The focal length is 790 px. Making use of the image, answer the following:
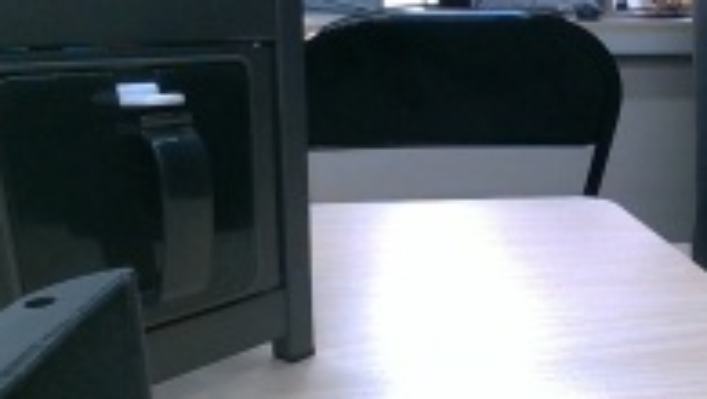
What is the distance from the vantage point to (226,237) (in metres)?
0.171

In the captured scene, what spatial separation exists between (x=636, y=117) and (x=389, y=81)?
3.595ft

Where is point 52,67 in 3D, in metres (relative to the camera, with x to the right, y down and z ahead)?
(-0.049, -0.022, 0.139)

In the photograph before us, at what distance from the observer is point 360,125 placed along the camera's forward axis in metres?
0.821

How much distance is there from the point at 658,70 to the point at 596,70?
101.6 centimetres

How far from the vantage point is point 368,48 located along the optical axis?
793mm

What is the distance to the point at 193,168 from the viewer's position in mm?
141

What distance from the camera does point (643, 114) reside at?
5.630 ft

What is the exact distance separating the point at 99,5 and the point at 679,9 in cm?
199.0

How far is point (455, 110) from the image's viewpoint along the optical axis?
813 mm

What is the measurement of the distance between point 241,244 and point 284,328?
2.7 centimetres

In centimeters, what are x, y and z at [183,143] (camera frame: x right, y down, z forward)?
(-2.9, -0.9, 14.1)

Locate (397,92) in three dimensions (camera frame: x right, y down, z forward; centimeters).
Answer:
(4.7, -10.7, 80.8)

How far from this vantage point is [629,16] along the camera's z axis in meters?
1.808

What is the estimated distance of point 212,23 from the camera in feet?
0.541

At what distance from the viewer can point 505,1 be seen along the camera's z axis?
202.0 centimetres

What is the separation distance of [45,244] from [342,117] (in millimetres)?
686

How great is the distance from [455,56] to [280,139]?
63.6 centimetres

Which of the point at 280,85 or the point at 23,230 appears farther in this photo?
the point at 280,85
